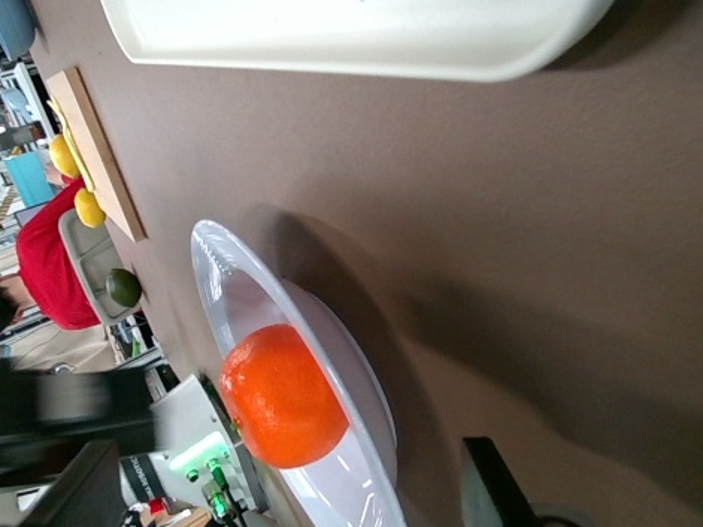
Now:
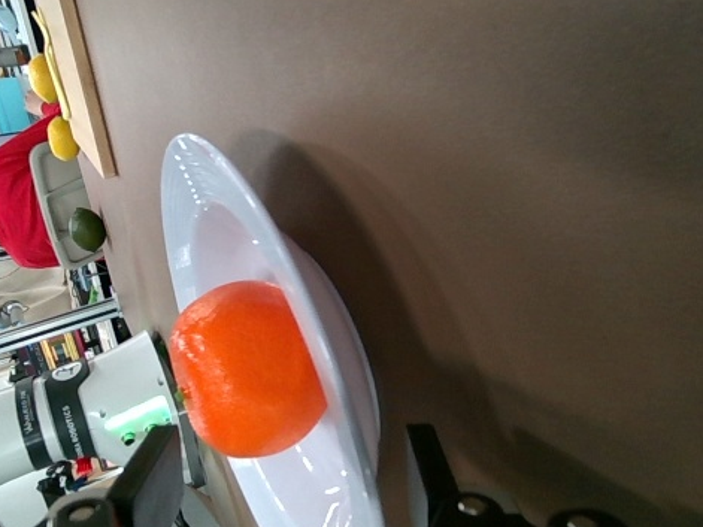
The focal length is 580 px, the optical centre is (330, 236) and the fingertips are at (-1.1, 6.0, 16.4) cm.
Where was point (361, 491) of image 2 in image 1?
[385, 481]
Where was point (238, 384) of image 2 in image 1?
[277, 410]
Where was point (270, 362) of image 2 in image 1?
[300, 389]
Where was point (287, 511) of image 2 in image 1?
[333, 506]
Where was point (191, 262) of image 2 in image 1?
[225, 315]
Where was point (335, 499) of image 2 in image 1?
[370, 490]
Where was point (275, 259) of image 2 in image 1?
[287, 312]
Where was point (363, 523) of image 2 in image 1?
[390, 506]
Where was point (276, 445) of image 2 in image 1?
[316, 454]
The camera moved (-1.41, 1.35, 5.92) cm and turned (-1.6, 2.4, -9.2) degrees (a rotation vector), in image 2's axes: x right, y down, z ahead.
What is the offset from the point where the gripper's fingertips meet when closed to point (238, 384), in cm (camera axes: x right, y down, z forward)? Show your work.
Same point in image 1: (277, 410)
Lens distortion: small, but the point shifts too little to triangulate reliably
Depth by eye: about 19.3 cm
Right of the camera = (x - centre x) * depth / focal length = (238 - 330) * 19.3 / 580 = -3.1 cm
Down from the camera = (y - centre y) * depth / focal length = (384 - 236) * 19.3 / 580 = 4.9 cm
From the fingertips = (right, down, depth) - fingertips = (-3.1, 4.9, 19.3) - (-1.1, 6.0, 16.4) = (-2.0, -1.1, 2.9) cm
Is that point where the fingertips would close? no
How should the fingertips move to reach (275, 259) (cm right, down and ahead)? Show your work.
Same point in image 1: (287, 312)
Lens distortion: small
Without the rotation = (287, 312) rotated by (1.6, -2.4, 9.2) degrees = (252, 286)
Shift in y = 286 - 259 = 27 px
Pixels from centre = 286 - 236 = 50 px
Depth = (focal length * move down - pixels from centre * move ahead) / shift = (580 * 1.35 - 50 * 5.92) / 27 = (783 - 296) / 27 = 487 / 27 = 18.0 cm
Right of the camera = (x - centre x) * depth / focal length = (275 - 330) * 18.0 / 580 = -1.7 cm
Down from the camera = (y - centre y) * depth / focal length = (259 - 236) * 18.0 / 580 = 0.7 cm
From the fingertips = (right, down, depth) - fingertips = (-1.7, 0.7, 18.0) - (-1.1, 6.0, 16.4) = (-0.6, -5.3, 1.6) cm
Is that point where the fingertips would close? no
